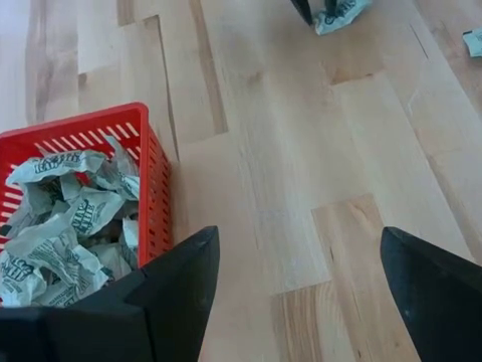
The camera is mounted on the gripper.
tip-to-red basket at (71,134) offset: Left 14.9 centimetres, up 1.1 centimetres, forward 12.4 centimetres
